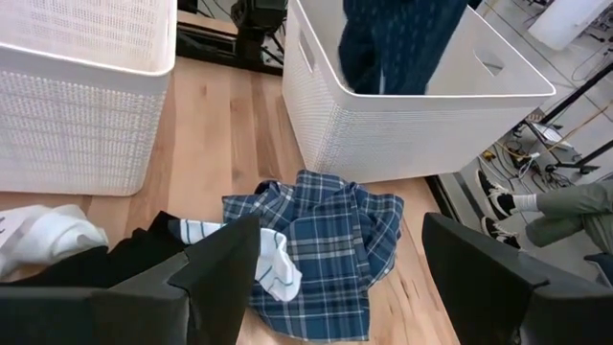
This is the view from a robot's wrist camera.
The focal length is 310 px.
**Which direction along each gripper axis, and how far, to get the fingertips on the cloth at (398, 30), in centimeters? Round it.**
In the end effector's own frame, reaching the cloth at (398, 30) takes a move of 10 cm to the right, 9 cm up and 34 cm forward.

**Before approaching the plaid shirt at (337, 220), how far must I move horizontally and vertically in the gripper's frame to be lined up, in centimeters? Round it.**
Aligning the claw with the plaid shirt at (337, 220) in the gripper frame takes 2 cm to the right and 12 cm down.

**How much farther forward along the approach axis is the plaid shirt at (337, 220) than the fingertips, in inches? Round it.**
Measured along the approach axis, the fingertips are short of the plaid shirt at (337, 220) by 9 in.

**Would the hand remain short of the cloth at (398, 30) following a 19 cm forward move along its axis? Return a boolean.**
True

